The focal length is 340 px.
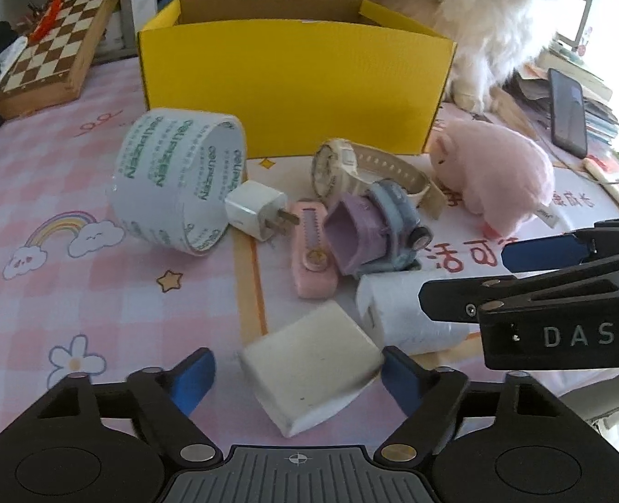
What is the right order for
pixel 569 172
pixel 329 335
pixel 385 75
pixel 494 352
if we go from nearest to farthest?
1. pixel 494 352
2. pixel 329 335
3. pixel 385 75
4. pixel 569 172

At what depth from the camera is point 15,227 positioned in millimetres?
203

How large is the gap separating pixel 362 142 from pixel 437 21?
20.9 cm

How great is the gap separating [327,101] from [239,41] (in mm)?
82

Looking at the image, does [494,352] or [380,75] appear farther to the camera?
[380,75]

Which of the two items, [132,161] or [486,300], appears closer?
[486,300]

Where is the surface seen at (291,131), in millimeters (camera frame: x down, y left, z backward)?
(-95, 13, -259)

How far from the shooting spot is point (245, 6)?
1.070 feet

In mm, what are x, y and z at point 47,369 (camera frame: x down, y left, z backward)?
(63, 145, -140)

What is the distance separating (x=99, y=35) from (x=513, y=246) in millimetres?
596

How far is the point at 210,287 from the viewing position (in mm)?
189

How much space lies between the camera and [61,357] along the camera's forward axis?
14.7cm

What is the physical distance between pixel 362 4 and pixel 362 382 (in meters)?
0.42

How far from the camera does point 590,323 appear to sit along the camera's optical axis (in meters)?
0.06

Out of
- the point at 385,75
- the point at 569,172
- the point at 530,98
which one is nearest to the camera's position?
the point at 385,75

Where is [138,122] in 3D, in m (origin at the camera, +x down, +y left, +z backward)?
(-0.068, 0.088, -0.154)

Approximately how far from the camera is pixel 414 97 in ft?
0.82

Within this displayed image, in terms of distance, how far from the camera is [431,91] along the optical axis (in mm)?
248

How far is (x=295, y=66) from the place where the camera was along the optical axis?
0.22 meters

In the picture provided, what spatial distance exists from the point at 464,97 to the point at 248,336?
428mm

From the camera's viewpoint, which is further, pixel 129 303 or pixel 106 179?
pixel 106 179

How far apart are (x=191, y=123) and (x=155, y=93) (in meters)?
0.09

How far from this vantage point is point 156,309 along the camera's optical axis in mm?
175
